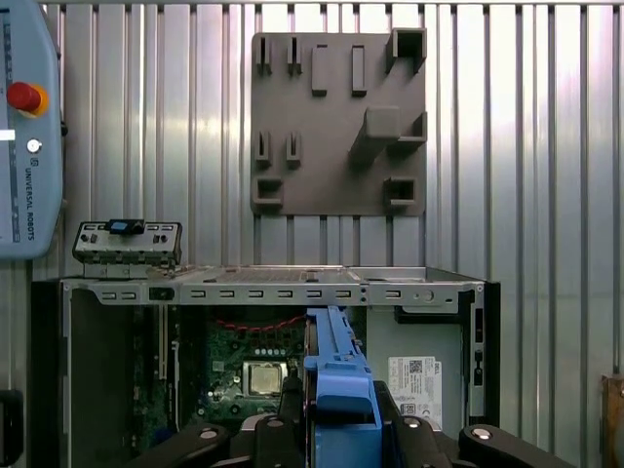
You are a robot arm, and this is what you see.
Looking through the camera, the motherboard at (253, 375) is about 440 millimetres away.
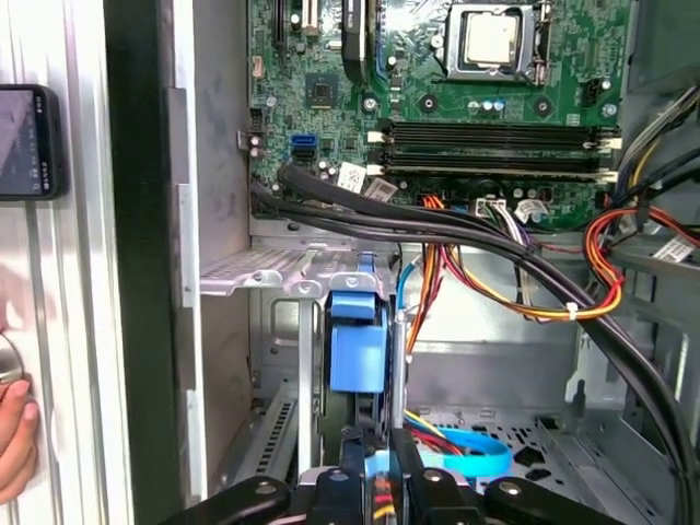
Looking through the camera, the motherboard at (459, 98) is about 283 millimetres away.
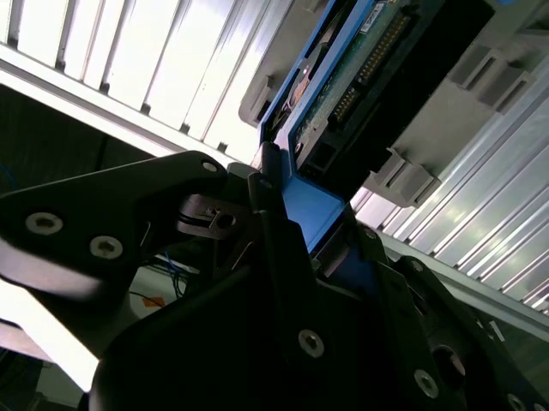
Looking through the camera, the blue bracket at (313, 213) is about 130 millimetres away.
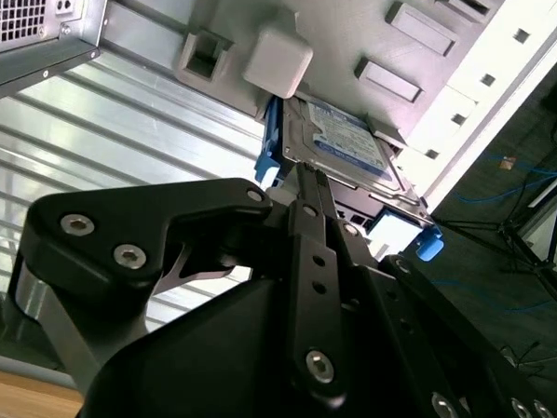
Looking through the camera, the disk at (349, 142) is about 260 millimetres away.
